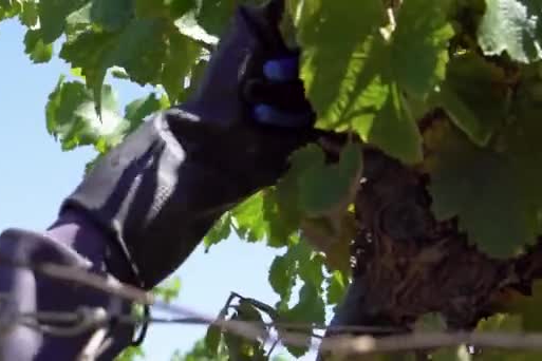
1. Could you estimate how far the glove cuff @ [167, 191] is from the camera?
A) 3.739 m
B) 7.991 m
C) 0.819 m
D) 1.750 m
D
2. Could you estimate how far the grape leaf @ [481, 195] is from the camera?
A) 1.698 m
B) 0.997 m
A
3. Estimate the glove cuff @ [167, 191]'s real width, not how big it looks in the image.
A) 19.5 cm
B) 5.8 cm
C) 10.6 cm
C
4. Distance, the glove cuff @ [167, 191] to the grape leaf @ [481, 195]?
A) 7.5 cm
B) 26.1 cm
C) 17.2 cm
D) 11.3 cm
B
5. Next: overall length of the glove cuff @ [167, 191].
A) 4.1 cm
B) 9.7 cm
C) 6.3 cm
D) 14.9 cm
D
